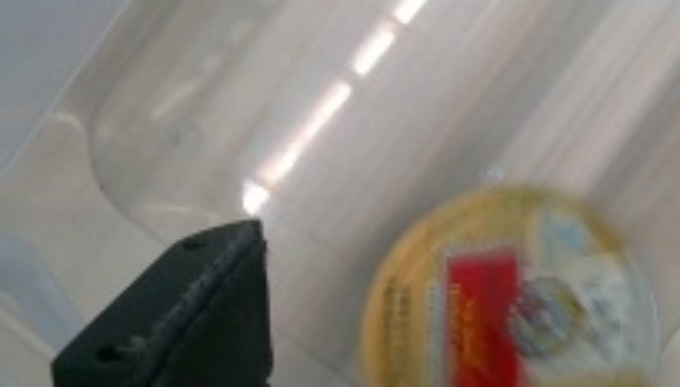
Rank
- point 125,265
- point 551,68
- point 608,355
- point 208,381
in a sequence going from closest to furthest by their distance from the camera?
point 208,381, point 608,355, point 551,68, point 125,265

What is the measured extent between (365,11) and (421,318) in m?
0.09

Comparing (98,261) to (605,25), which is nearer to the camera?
(605,25)

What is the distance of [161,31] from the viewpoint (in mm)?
226

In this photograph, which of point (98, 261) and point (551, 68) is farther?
point (98, 261)

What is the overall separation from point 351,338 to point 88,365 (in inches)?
5.65

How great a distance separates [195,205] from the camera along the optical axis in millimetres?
220

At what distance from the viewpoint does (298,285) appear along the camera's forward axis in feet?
0.70

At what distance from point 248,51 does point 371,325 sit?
0.09m

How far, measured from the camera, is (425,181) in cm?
20.7

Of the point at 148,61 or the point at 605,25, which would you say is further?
the point at 148,61

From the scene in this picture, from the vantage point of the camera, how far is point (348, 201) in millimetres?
211

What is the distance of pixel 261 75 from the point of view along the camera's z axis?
0.22 meters

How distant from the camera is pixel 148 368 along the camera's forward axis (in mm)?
70

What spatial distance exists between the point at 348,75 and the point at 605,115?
2.95 inches

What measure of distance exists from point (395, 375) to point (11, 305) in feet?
0.38

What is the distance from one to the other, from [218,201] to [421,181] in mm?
59

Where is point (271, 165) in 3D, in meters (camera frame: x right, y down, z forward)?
(-0.019, -0.008, 0.217)

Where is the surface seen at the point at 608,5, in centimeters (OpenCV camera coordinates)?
(7.7, -5.5, 20.1)

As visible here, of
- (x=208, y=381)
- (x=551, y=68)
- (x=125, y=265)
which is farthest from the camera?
(x=125, y=265)

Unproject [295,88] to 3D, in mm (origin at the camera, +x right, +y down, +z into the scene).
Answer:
(-12, -30, 217)

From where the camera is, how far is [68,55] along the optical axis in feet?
0.76

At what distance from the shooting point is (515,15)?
0.675 ft
